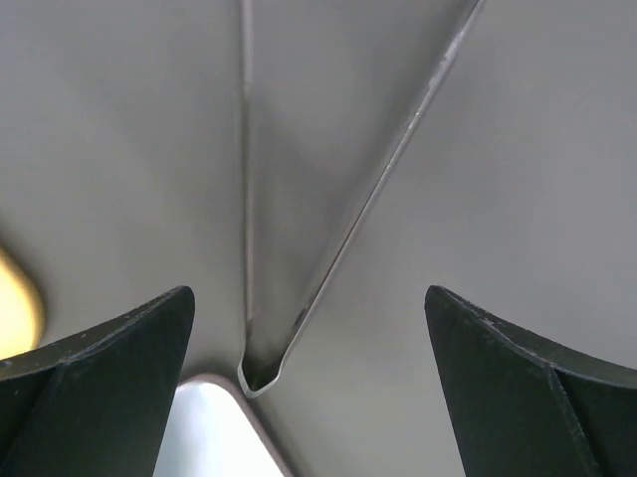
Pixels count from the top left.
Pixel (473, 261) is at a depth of 0.202 m.
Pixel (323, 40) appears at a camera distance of 0.191 m.
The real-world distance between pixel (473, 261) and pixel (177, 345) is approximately 0.148 m.
